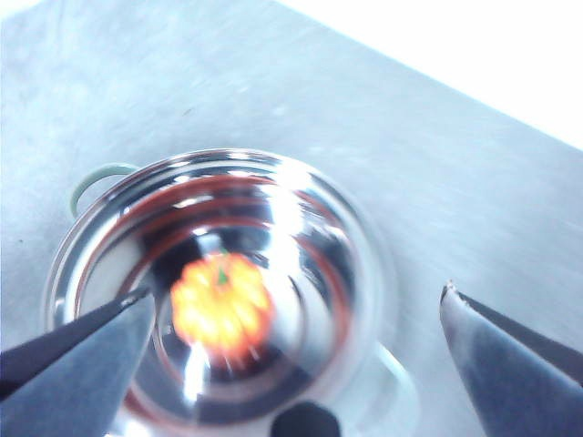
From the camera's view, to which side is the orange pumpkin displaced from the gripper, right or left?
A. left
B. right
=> A
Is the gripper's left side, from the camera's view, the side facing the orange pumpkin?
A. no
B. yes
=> B
